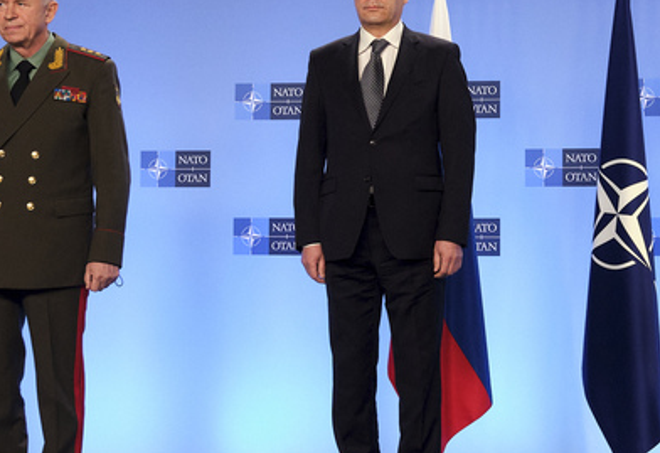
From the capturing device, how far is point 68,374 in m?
3.72

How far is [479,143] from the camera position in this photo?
4.96 m

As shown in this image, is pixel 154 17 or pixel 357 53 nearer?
pixel 357 53

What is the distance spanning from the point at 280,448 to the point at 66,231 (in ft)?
5.77

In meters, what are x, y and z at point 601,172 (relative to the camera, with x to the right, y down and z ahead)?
(1.02, -0.20, 4.47)

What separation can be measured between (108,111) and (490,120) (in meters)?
1.80

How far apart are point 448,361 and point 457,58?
132 cm

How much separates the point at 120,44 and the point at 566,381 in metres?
2.38

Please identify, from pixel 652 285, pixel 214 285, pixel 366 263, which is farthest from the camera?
pixel 214 285

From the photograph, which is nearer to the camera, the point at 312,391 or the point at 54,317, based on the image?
the point at 54,317

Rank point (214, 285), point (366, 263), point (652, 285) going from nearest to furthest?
1. point (366, 263)
2. point (652, 285)
3. point (214, 285)

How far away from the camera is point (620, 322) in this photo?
14.3 feet

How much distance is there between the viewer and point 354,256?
11.7 ft

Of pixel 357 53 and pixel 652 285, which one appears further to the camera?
pixel 652 285

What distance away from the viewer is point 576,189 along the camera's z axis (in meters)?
4.87

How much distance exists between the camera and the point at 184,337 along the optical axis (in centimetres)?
520

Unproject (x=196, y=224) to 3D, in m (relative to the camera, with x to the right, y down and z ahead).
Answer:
(-0.56, -0.01, 5.21)

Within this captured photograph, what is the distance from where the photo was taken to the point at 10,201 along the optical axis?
12.1ft

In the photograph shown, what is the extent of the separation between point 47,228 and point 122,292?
161 centimetres

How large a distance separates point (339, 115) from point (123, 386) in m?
2.11

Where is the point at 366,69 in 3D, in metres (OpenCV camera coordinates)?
(0.11, -0.47, 3.63)

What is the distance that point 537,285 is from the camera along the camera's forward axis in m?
4.90

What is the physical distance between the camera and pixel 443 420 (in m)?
4.50
